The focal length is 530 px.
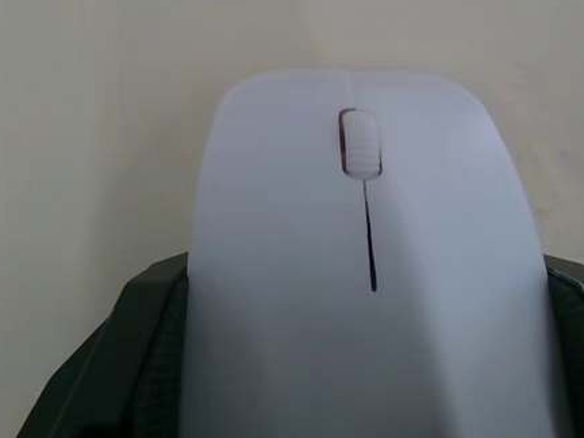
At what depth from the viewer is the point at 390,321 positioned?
0.077m

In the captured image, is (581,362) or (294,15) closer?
(581,362)

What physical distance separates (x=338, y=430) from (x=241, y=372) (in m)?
0.016

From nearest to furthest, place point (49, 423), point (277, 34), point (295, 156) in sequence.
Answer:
point (49, 423) → point (295, 156) → point (277, 34)

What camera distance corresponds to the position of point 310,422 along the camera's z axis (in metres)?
0.073

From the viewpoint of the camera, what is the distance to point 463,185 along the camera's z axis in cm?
9.0

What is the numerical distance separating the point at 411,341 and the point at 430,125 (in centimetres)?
4.2

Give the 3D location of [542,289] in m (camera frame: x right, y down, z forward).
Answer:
(0.039, 0.011, 0.082)

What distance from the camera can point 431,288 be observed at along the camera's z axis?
0.079 metres

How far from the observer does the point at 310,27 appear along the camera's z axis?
0.129m

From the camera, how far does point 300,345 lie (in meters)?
0.077

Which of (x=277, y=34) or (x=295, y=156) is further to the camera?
(x=277, y=34)

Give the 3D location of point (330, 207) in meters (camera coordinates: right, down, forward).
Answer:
(0.006, -0.002, 0.086)

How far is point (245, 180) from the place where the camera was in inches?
3.56

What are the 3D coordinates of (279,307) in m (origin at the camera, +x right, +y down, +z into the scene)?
(-0.002, 0.013, 0.079)

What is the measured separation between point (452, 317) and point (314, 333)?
0.066ft

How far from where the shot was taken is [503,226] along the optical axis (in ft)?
0.283

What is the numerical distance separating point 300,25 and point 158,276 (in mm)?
75

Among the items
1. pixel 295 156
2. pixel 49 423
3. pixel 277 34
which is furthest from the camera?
pixel 277 34

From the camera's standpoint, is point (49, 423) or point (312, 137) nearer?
point (49, 423)

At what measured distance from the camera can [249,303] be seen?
8.0 cm

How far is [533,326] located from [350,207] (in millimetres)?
33
